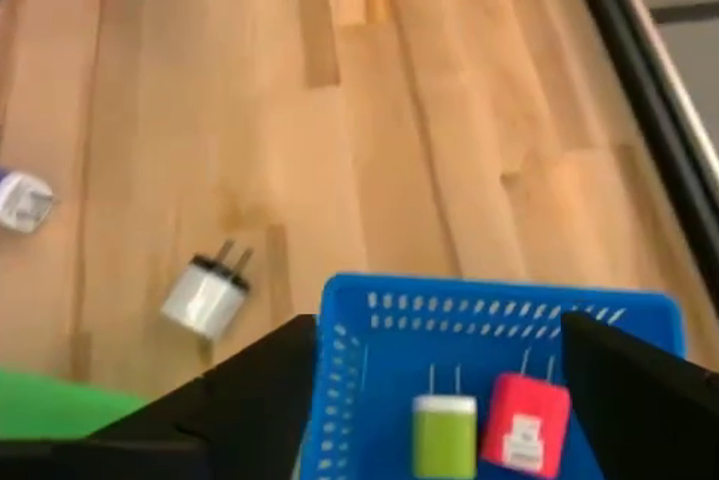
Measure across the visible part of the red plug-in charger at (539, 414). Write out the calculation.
True span: about 3.4 cm
Edges: (492, 406), (567, 420)
Span in the image = sqrt((567 - 492)^2 + (420 - 406)^2) = 76 px
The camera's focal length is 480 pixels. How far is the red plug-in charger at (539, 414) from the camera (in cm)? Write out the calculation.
Depth = focal length * true span / span in the image = 480 * 3.4 / 76 = 21.5 cm
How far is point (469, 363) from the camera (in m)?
0.250
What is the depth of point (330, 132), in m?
0.307
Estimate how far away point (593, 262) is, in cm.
27.4
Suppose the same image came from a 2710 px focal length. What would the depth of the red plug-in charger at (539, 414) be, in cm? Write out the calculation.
Depth = focal length * true span / span in the image = 2710 * 3.4 / 76 = 121.2 cm
